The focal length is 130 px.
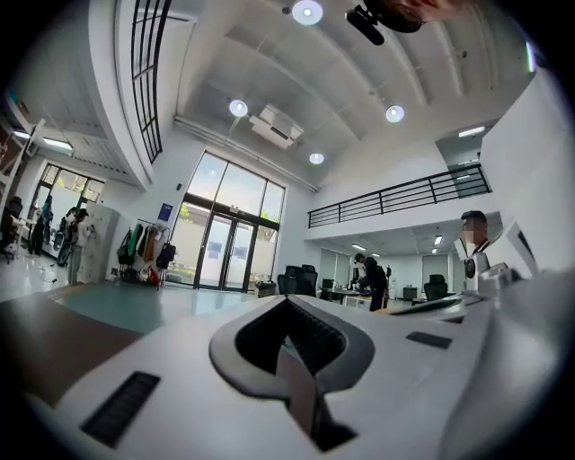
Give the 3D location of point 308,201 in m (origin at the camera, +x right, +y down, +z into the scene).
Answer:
(1.065, -1.333, 6.335)

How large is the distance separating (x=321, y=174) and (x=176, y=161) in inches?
227.67

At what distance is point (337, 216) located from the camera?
5001 mm

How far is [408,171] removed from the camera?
3101 millimetres

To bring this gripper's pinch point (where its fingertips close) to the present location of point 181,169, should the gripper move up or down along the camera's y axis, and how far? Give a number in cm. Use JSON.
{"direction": "up", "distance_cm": 186.4}

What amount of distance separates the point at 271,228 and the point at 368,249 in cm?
468.8

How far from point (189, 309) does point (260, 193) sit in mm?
4400

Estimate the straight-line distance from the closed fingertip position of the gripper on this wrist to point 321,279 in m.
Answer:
6.76

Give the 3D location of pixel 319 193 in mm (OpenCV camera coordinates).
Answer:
(1518, -1653, 6009)

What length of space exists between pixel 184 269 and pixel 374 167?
6927mm

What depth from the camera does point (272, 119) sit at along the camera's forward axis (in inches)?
137.13

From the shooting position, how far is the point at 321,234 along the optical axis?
17.333 ft

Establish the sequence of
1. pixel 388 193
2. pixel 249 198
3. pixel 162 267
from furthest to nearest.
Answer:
pixel 249 198 → pixel 388 193 → pixel 162 267

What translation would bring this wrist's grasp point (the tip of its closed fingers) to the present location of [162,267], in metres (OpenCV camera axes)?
(-3.023, 0.865, 2.455)

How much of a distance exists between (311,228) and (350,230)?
1854 mm

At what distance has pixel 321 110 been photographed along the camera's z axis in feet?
12.15

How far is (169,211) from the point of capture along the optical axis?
3.00 m

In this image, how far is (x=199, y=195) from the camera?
3.78m

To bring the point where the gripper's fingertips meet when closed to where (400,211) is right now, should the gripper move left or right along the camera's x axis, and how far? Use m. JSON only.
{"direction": "right", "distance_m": 3.193}

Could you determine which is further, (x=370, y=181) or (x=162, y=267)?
(x=370, y=181)

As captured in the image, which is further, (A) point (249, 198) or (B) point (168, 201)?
(A) point (249, 198)

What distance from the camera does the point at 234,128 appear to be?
381.0 centimetres

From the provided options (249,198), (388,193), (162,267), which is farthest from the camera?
(249,198)

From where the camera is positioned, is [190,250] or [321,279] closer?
[190,250]

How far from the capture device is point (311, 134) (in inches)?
182.26

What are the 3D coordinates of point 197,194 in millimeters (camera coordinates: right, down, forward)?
(-2786, -1103, 3751)

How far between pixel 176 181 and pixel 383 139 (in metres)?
6.99
